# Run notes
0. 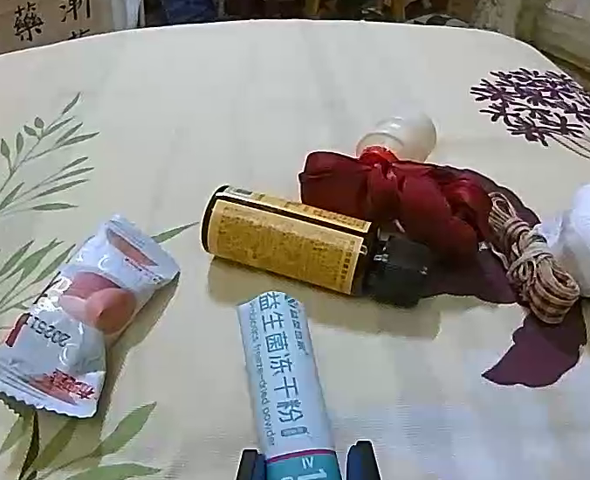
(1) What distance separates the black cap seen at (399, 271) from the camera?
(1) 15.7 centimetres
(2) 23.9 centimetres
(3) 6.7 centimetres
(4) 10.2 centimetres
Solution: (1)
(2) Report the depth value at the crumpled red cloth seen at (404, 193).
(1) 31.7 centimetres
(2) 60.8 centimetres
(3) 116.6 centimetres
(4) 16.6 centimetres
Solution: (4)
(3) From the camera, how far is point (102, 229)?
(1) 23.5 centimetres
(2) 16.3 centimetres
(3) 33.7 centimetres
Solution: (2)
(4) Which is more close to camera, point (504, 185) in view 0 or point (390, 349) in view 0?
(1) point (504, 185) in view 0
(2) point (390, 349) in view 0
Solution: (2)
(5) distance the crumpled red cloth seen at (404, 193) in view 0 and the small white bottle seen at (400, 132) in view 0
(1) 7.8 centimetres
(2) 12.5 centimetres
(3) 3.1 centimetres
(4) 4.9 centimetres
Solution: (4)
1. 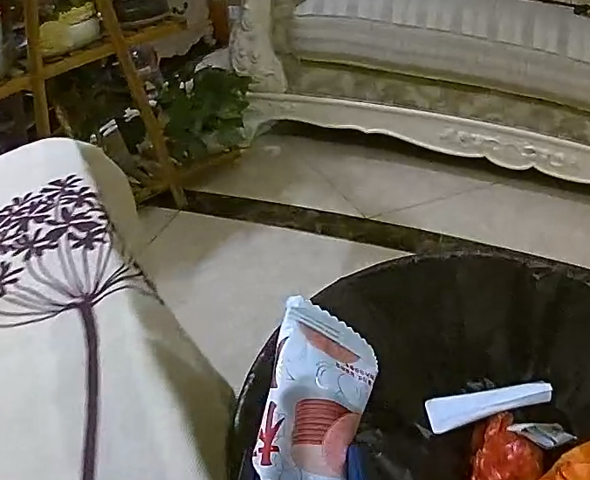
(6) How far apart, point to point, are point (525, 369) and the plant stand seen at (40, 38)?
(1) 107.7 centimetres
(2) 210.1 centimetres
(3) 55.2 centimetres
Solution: (1)
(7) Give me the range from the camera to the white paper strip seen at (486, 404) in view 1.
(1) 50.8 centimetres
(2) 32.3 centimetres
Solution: (2)
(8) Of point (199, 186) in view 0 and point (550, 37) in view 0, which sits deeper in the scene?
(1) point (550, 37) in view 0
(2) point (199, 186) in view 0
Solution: (1)
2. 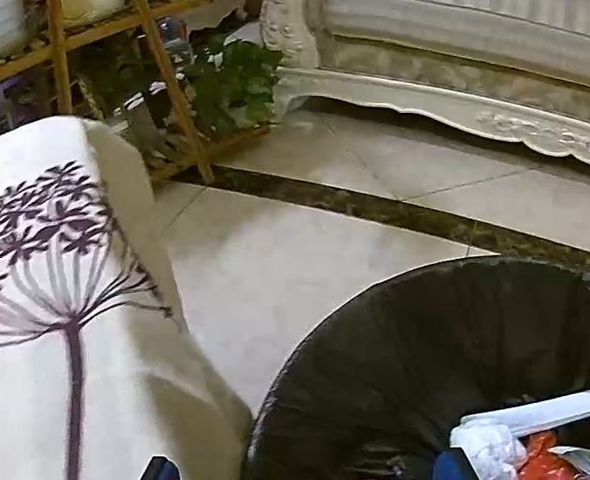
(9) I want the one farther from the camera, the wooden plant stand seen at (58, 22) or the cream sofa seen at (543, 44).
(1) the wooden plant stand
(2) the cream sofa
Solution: (2)
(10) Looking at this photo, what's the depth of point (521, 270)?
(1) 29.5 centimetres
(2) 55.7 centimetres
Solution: (1)
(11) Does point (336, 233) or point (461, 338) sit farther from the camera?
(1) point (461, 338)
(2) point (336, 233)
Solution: (2)
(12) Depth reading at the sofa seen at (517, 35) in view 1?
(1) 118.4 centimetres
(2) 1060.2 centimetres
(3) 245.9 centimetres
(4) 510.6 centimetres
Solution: (1)
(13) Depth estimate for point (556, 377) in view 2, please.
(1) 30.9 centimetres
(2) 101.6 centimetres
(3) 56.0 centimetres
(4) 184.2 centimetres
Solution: (1)
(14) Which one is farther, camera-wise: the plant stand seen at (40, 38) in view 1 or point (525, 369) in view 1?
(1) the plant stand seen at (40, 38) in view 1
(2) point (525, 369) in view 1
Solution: (1)
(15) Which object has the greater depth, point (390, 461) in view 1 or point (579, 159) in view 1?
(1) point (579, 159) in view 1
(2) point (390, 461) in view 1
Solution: (1)
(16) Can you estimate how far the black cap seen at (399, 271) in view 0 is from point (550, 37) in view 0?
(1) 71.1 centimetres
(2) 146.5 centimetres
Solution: (2)
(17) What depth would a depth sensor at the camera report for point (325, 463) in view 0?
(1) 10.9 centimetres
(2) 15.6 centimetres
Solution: (1)
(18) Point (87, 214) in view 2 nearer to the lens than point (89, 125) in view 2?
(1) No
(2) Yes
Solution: (2)
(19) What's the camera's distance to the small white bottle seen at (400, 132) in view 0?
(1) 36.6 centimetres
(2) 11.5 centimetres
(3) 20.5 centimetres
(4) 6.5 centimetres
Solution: (3)
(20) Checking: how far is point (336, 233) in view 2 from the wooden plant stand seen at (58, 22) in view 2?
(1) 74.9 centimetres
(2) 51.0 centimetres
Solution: (1)
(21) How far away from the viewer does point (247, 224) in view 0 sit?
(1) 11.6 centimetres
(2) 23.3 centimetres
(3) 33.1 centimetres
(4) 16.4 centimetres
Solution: (4)
